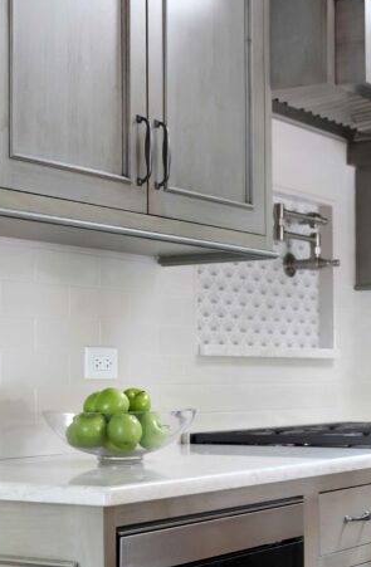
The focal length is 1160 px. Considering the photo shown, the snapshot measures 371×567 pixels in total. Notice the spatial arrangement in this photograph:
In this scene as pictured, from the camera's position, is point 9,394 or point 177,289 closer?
point 9,394

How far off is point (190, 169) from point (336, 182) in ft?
4.21

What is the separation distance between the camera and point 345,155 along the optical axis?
3.81 metres

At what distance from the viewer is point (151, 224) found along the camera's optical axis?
2429 millimetres

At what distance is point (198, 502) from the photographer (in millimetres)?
2016

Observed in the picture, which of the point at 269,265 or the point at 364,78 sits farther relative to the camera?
the point at 269,265

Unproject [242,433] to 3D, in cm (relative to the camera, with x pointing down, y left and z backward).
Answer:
(39, -15, -301)

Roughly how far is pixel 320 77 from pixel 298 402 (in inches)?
42.1

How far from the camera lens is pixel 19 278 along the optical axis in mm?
2582

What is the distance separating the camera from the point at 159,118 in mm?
2471

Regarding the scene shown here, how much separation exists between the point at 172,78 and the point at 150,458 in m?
0.84

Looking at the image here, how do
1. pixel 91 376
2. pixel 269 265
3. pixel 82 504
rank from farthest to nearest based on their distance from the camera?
1. pixel 269 265
2. pixel 91 376
3. pixel 82 504

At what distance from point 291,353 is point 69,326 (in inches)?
37.9

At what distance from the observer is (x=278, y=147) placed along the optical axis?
11.3 ft

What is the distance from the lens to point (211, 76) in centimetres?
266

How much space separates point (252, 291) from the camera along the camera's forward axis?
3.36 meters

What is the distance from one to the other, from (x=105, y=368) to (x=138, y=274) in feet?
0.90

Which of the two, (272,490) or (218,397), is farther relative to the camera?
(218,397)

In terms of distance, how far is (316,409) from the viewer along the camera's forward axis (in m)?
3.57

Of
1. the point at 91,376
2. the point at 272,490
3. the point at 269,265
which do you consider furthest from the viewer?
the point at 269,265

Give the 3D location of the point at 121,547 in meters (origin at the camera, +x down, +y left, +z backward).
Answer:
(0.42, 0.10, -1.84)

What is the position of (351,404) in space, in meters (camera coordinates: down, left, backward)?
(0.40, -0.54, -3.76)

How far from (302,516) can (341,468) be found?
16 cm
